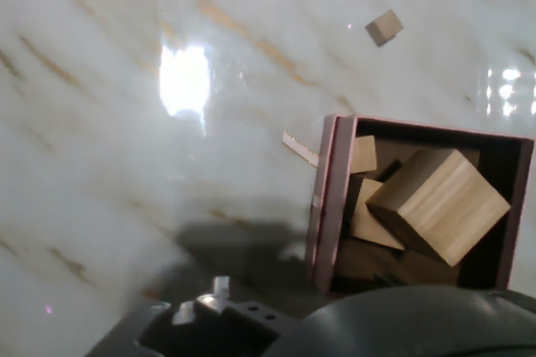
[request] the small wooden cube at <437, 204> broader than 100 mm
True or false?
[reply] False
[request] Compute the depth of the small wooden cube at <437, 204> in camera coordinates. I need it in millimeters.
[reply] Approximately 316 mm
